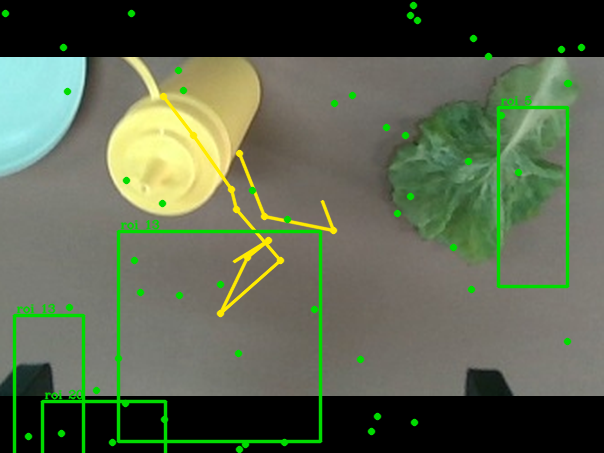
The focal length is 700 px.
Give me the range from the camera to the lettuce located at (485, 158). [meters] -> about 0.511 metres
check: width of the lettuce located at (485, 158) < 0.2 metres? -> yes
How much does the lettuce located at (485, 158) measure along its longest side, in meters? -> about 0.160 metres
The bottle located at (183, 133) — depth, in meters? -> about 0.362 metres
